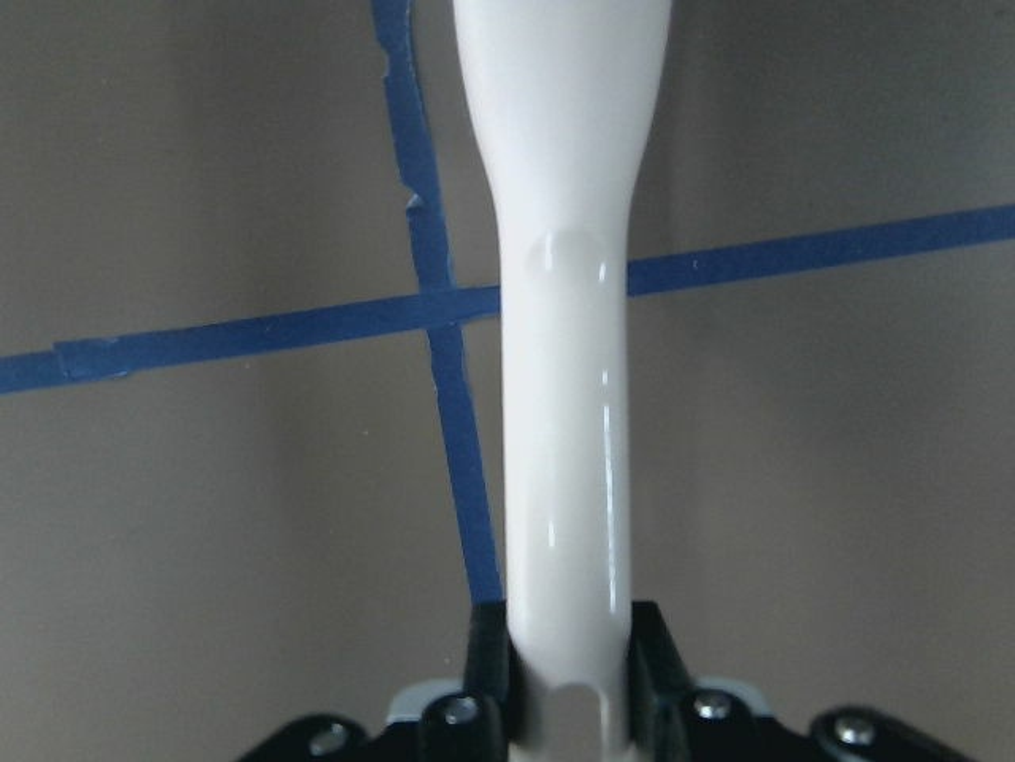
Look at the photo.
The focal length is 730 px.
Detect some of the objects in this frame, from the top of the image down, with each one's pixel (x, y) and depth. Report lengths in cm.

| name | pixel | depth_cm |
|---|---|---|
| blue tape | [416, 159] | 18.8 |
| blue tape | [960, 229] | 20.7 |
| blue tape | [89, 359] | 19.6 |

